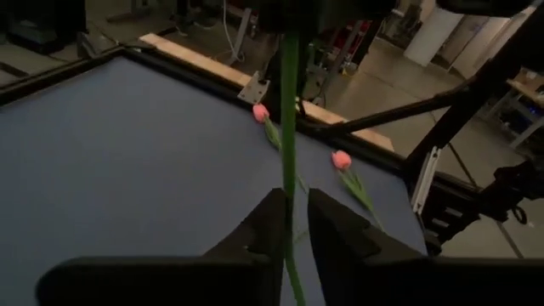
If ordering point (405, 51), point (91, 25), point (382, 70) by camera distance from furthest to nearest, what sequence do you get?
1. point (405, 51)
2. point (382, 70)
3. point (91, 25)

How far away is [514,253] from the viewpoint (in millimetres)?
2047

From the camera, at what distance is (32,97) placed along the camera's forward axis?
43.3 cm

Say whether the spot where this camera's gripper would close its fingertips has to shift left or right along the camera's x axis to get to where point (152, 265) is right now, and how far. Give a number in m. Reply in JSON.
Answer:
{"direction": "left", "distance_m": 0.025}

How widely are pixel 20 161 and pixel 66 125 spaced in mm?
88

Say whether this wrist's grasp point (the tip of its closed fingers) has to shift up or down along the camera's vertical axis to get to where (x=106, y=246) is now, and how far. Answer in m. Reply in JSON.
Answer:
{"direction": "down", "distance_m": 0.082}

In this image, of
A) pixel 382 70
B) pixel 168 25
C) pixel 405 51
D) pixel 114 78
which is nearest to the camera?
pixel 114 78

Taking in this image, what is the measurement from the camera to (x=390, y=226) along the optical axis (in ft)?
1.65

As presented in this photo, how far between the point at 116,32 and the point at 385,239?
3055 millimetres

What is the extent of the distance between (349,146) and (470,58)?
236.28 inches

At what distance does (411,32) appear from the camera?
5305 mm

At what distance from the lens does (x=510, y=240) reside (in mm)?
2167

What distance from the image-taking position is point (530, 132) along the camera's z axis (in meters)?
3.83

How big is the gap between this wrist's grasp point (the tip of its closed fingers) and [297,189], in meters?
0.38

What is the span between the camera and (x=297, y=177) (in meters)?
0.52

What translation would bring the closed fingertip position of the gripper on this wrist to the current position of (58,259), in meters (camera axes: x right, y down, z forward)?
(-0.230, 0.087, 0.169)

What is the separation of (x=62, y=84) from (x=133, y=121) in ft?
0.48

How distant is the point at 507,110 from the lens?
4.49 meters

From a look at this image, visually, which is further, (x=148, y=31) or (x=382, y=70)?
(x=382, y=70)

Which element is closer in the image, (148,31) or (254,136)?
(254,136)

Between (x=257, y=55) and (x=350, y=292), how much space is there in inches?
135.24

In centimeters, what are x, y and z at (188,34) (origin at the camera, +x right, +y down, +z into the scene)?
(-93.4, -132.4, 299.7)

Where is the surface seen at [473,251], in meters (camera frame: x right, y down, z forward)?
(1.383, 0.661, 1.881)

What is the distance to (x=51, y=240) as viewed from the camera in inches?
11.37

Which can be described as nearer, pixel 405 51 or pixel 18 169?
pixel 18 169

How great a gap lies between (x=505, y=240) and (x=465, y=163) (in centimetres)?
108.1

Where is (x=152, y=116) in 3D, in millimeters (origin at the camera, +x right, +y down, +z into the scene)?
(-222, -72, 503)
